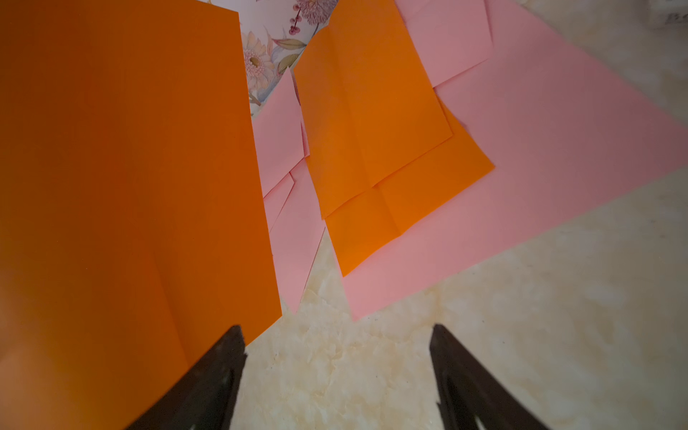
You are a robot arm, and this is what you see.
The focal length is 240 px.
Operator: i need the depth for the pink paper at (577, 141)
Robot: The pink paper at (577, 141) has a depth from the camera of 6.6 inches.
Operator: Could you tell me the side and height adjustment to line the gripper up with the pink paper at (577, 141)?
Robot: To point right at the pink paper at (577, 141), I need to shift 6.6 inches to the right and 2.0 inches up.
